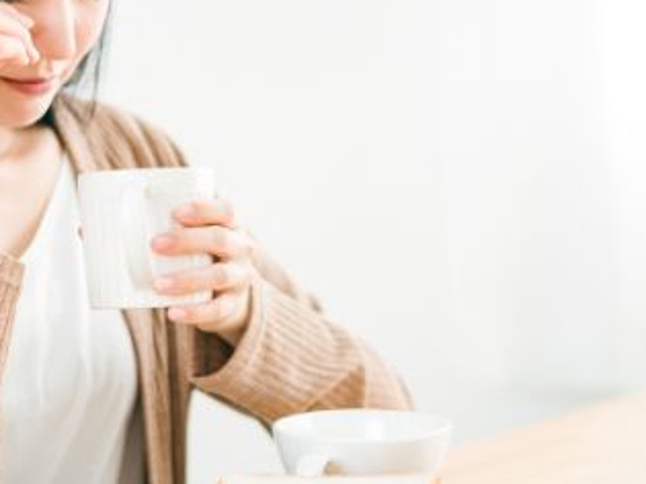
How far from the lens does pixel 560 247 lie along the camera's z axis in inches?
83.1

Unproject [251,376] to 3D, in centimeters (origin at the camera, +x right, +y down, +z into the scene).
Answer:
(-6, 10, 140)

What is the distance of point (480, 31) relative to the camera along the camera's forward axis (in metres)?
2.15

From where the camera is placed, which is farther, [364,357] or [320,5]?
[320,5]

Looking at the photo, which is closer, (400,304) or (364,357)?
(364,357)

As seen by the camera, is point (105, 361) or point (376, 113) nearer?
point (105, 361)

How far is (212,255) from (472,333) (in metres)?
0.97

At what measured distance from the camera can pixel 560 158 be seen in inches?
82.8

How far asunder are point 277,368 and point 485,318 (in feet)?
2.61

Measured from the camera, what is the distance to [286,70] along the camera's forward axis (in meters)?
2.33

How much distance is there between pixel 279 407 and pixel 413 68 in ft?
2.87

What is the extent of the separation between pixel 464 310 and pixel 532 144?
222 mm

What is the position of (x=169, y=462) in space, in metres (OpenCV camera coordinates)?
(-0.13, 0.18, 1.47)

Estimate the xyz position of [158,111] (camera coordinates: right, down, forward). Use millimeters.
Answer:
(-223, -177, 2445)

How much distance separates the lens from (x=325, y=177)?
232cm

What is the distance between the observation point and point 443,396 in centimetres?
224

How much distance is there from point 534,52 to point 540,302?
0.97ft

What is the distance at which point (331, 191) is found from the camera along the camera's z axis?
7.60ft

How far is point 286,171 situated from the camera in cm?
235

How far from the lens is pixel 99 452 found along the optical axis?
144cm

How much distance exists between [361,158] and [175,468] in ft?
2.86
